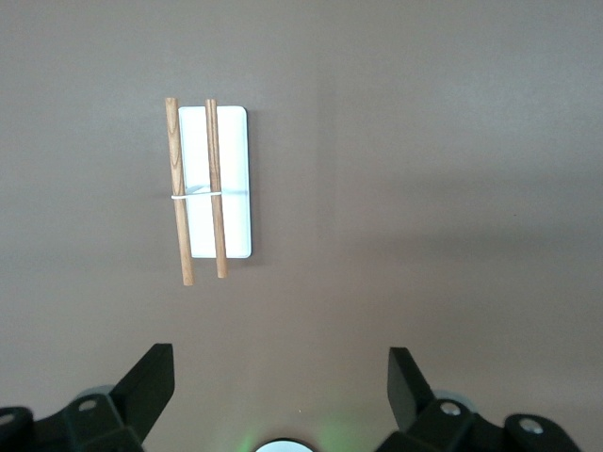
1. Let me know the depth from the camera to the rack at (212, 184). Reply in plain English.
484 mm or so.
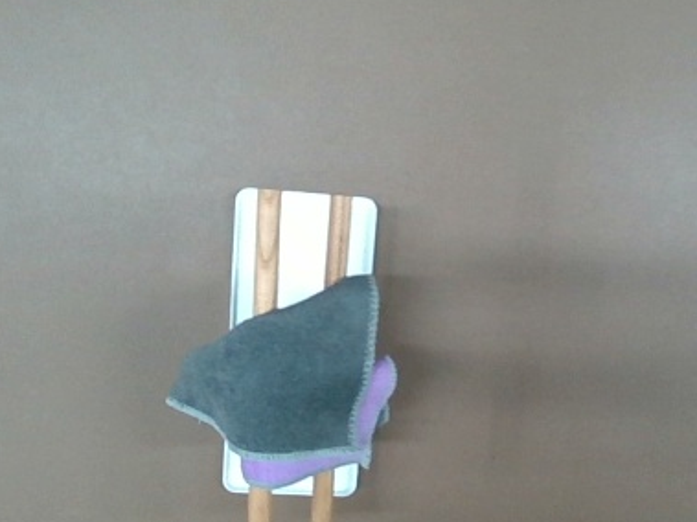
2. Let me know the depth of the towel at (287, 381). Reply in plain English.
435 mm or so.
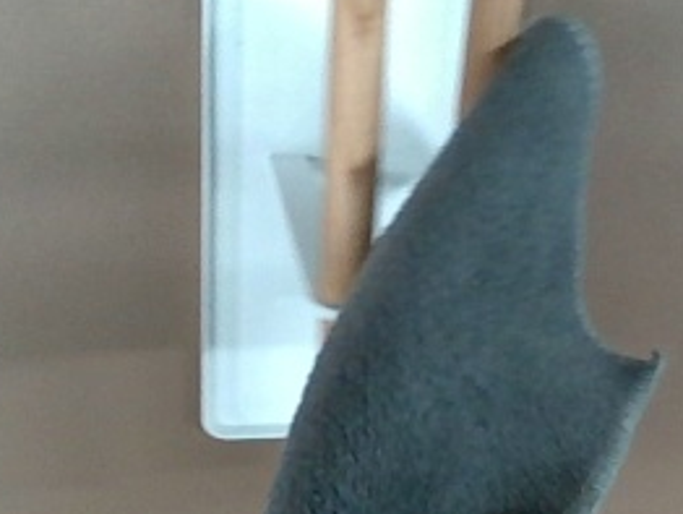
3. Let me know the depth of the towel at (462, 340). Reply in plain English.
206 mm or so.
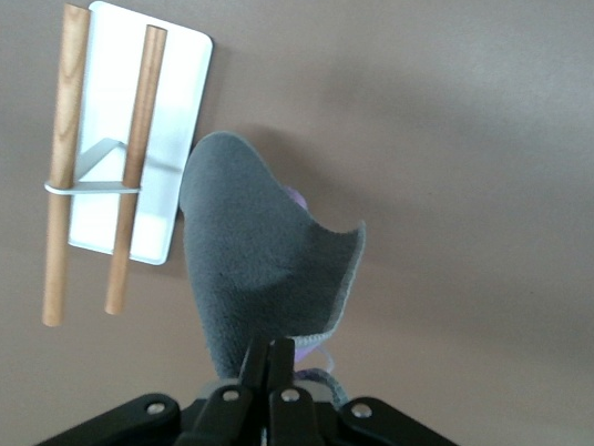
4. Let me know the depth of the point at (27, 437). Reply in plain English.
569 mm or so.
